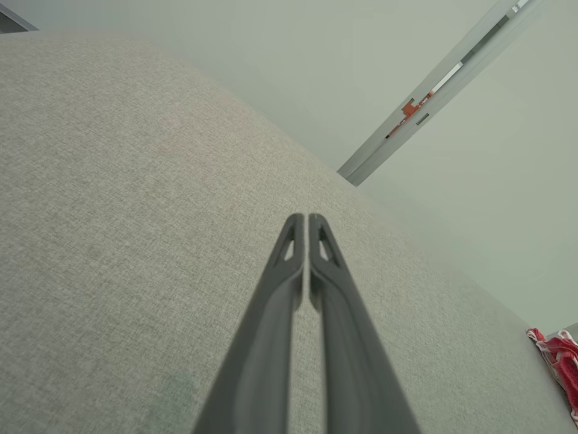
[request] ok so the surface at (163, 167) and the surface at (124, 79), which one is further away from the camera in this shot
[reply] the surface at (124, 79)
[request] Given the surface at (36, 305) and the surface at (262, 72), return the one closer to the camera.
[reply] the surface at (36, 305)
[request] How far away does the surface at (107, 269) sit from the point where this was shot?
[reply] 6.8 inches
[request] I want to know how far the surface at (214, 31) is from the camera.
[reply] 25.6 inches
[request] Find the depth of the surface at (6, 59).
[reply] 9.2 inches
[request] Report the point-to-point distance between the surface at (107, 269) and the surface at (214, 31).
[reply] 26.1 inches
[request] Tell me the distance between the surface at (163, 167) and the surface at (36, 305).
[reply] 5.2 inches
